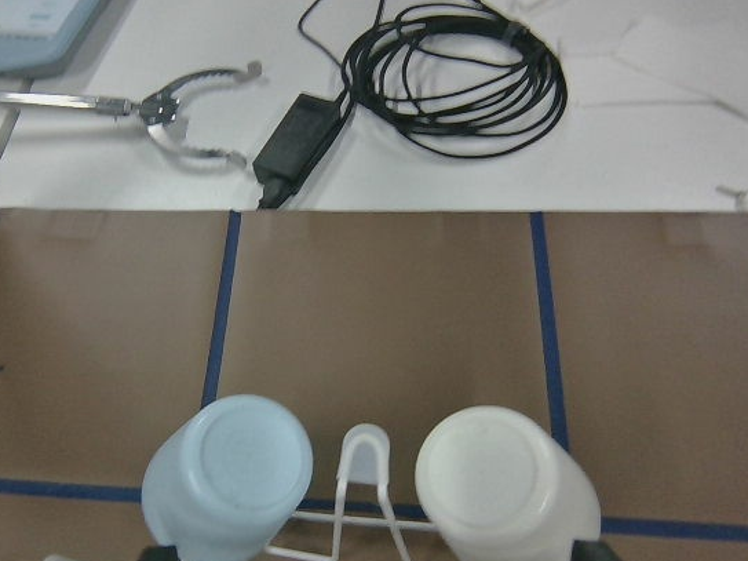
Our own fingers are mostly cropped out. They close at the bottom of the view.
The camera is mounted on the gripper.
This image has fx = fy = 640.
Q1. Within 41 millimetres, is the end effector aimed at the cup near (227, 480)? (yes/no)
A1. No

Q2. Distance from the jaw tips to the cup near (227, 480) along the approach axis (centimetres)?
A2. 11.2 centimetres

